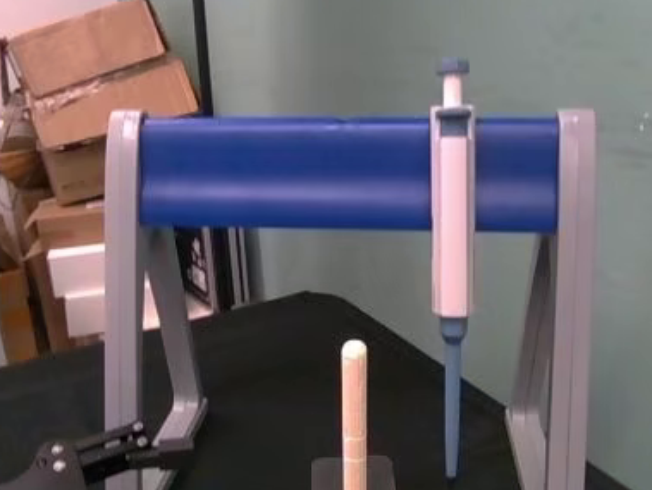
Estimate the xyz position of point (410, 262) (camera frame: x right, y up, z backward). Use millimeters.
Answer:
(143, -29, -1161)

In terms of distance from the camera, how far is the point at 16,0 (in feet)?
7.619

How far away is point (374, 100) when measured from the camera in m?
1.153

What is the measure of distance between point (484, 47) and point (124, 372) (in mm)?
679

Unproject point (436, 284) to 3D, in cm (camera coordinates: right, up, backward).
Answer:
(6.3, -2.3, -39.3)

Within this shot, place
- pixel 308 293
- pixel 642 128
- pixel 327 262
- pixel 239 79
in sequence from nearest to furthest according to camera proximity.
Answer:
pixel 642 128, pixel 308 293, pixel 327 262, pixel 239 79

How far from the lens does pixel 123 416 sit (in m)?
0.432

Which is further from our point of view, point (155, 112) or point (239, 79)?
point (155, 112)

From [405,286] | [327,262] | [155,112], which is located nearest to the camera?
[405,286]

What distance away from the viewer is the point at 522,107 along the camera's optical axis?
2.852ft

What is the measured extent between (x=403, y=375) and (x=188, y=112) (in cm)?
122.6

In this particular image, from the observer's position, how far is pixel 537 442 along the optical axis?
522 mm

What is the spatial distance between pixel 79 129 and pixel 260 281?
0.591m

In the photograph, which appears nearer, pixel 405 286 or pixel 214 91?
pixel 405 286

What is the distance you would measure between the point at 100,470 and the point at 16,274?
73.15 inches

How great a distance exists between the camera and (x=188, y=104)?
170.0 cm

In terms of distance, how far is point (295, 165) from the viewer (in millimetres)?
414

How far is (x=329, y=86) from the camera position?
1269mm

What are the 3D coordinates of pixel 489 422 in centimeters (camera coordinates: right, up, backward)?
(13.7, -14.9, -57.6)

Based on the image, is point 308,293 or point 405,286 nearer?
point 308,293

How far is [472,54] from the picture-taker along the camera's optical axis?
3.043 feet

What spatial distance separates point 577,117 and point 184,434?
0.372 m

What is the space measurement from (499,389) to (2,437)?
2.267ft
